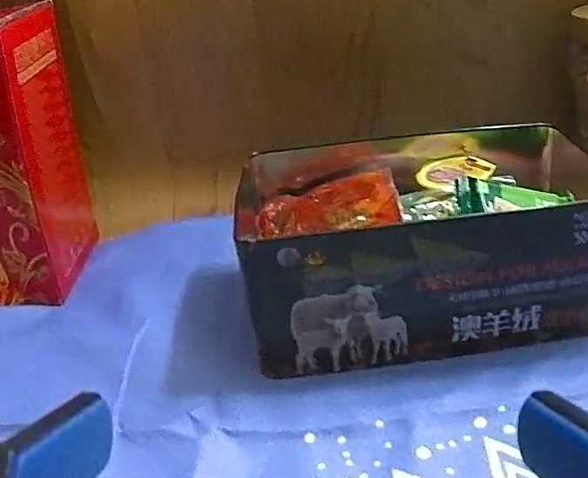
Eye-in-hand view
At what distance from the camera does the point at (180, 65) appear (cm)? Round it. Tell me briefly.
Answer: The camera is 48 cm from the point at (180, 65).
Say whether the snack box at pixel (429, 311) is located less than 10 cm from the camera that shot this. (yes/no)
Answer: no
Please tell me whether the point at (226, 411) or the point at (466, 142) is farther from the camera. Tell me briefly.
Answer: The farther one is the point at (466, 142).
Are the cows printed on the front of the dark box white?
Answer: They're white, but they're sheep, not cows.
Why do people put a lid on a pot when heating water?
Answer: A lid keeps the heat in, so the water boils faster.
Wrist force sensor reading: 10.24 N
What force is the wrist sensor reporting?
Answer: The wrist sensor is reporting 10.24 N.
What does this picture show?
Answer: An open dark box with sheep printed on its front holds colourful packets on a blue cloth, with a red box to the left and two gripper fingers at the bottom.
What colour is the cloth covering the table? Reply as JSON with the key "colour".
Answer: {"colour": "blue"}
